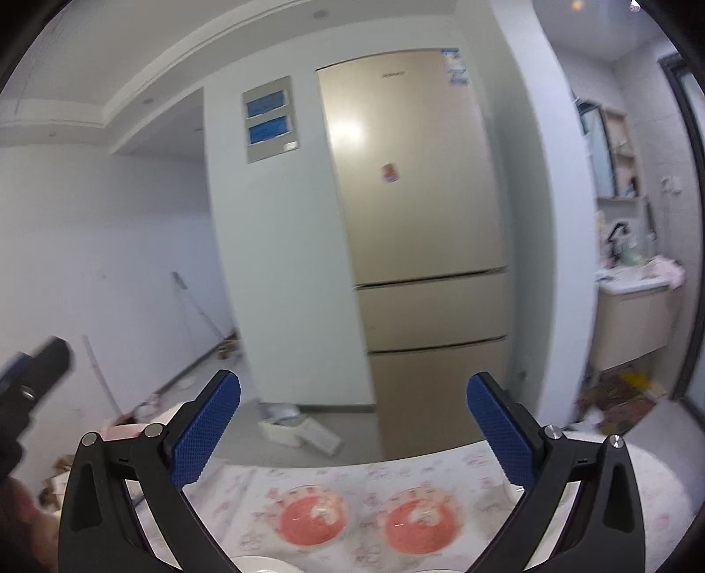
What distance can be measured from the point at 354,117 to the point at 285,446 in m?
1.657

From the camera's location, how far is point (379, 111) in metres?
0.729

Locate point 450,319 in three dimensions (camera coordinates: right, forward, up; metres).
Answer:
(0.333, 0.866, -0.085)

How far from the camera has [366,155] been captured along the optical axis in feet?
2.557

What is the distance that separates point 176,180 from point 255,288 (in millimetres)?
2050

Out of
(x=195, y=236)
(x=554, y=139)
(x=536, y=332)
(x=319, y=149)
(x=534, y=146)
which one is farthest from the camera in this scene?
(x=195, y=236)

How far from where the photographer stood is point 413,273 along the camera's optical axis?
85.2 centimetres

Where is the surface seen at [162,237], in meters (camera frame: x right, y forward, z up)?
(-1.951, 2.259, 0.584)

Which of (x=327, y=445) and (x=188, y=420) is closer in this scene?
(x=188, y=420)

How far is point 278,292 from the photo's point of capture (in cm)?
152.9

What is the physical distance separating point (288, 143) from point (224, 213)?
565mm

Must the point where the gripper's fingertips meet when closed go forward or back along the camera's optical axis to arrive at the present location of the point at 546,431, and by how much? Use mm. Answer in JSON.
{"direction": "back", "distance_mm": 69}

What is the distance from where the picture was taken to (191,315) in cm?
261.5

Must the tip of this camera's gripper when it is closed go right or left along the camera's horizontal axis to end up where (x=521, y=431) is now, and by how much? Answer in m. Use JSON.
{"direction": "right", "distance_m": 0.052}

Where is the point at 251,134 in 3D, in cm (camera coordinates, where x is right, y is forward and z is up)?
(-58.2, 130.2, 93.1)

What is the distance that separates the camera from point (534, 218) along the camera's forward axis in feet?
3.014

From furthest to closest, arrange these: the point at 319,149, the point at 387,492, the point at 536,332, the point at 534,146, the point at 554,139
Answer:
the point at 319,149, the point at 536,332, the point at 534,146, the point at 554,139, the point at 387,492

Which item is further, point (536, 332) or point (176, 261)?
point (176, 261)

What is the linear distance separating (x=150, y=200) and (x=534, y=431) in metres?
3.065

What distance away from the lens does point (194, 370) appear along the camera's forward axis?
8.150 feet

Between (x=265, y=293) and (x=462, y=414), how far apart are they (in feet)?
4.048

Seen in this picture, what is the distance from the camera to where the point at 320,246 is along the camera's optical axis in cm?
141.4

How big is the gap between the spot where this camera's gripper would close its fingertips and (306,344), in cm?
150.3

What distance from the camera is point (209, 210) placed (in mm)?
2927

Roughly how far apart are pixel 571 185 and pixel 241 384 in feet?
8.560

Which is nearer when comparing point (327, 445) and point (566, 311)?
point (566, 311)

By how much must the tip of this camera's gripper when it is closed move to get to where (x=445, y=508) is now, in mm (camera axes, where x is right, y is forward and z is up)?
(134, 150, -270)
